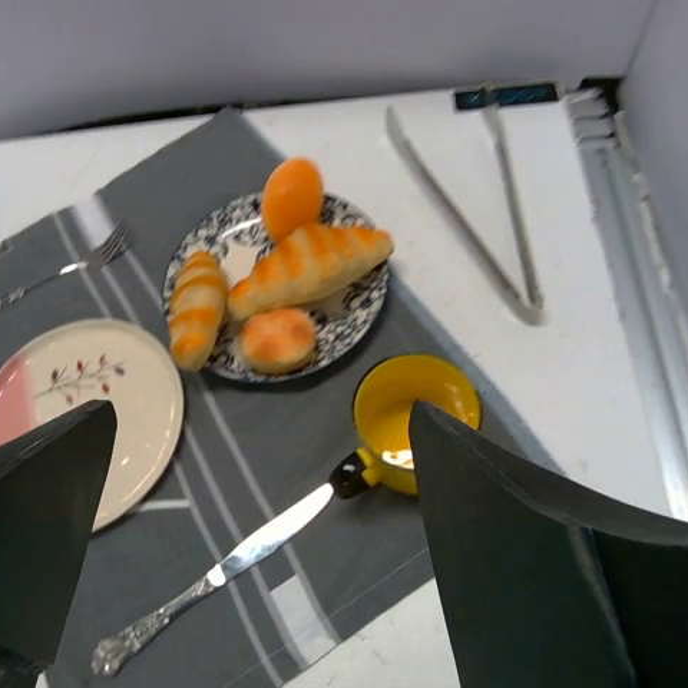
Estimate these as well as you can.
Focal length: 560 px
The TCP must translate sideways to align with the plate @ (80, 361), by 19.5 centimeters to the left.
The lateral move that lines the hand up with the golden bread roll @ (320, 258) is 3.5 centimeters to the right.
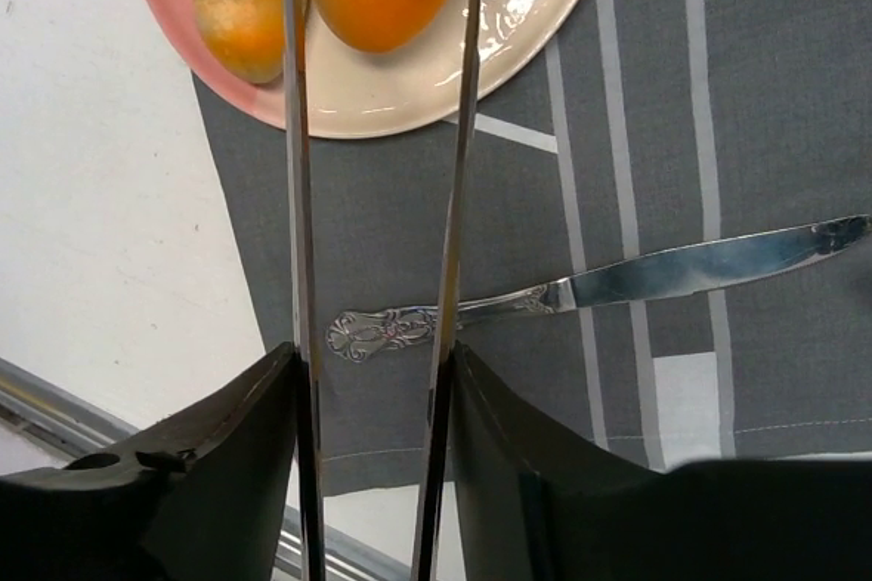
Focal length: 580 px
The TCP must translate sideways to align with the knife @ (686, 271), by 12.3 centimeters to the right.
